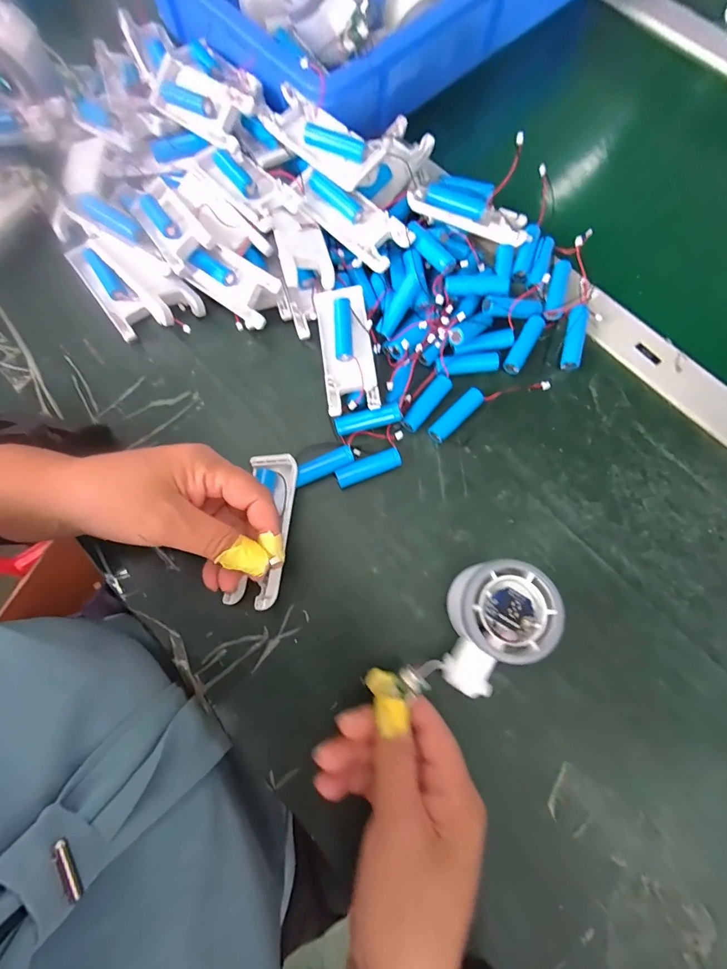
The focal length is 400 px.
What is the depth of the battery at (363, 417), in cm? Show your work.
Opposite edges: (334, 427), (401, 412)
True size ≈ 5.2 cm
Size in pixels = √((401 − 334)² + (427 − 412)²) = 69 px
Distance = focal length × true size ÷ size in pixels = 400 × 5.2 ÷ 69 = 30.1 cm
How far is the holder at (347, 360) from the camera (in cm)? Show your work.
Opposite edges: (352, 285), (370, 409)
True size ≈ 9.9 cm
Size in pixels = √((370 − 352)² + (409 − 285)²) = 125 px
Distance = focal length × true size ÷ size in pixels = 400 × 9.9 ÷ 125 = 31.7 cm
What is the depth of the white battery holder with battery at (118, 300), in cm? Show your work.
Opposite edges: (71, 249), (137, 339)
True size ≈ 9.5 cm
Size in pixels = √((137 − 71)² + (339 − 249)²) = 112 px
Distance = focal length × true size ÷ size in pixels = 400 × 9.5 ÷ 112 = 33.9 cm
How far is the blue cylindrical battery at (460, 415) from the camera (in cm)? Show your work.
Opposite edges: (432, 438), (480, 391)
True size ≈ 5.4 cm
Size in pixels = √((480 − 432)² + (438 − 391)²) = 67 px
Distance = focal length × true size ÷ size in pixels = 400 × 5.4 ÷ 67 = 32.2 cm
